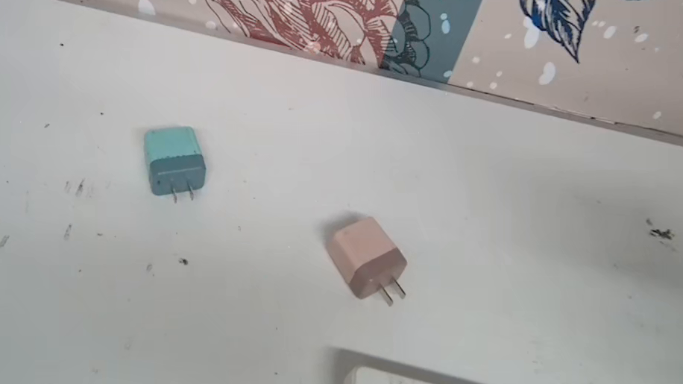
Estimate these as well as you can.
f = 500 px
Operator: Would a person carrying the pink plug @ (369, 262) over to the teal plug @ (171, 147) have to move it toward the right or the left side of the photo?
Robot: left
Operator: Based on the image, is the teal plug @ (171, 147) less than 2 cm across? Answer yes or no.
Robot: no
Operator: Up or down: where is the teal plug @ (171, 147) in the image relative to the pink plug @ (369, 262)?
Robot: up
